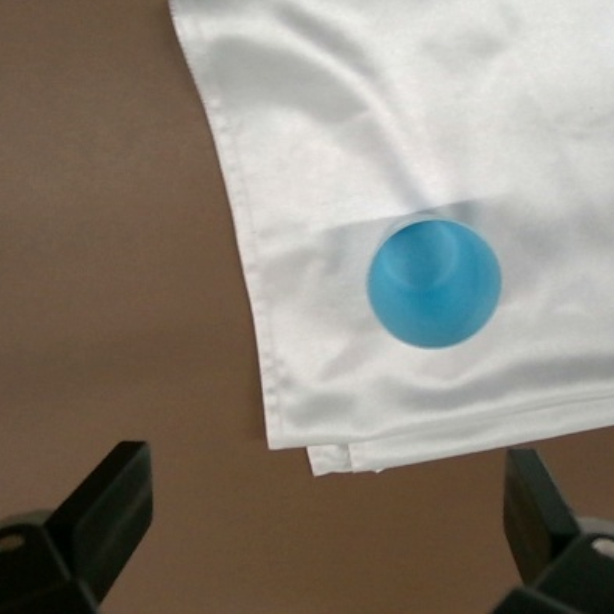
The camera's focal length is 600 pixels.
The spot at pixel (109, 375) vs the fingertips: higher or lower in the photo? The spot at pixel (109, 375) is higher in the photo.
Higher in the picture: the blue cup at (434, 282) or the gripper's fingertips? The blue cup at (434, 282) is higher in the picture.
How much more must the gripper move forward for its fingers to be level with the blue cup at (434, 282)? 24.4 cm from the fingertips.
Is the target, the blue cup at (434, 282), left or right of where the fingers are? Confirmed: right.
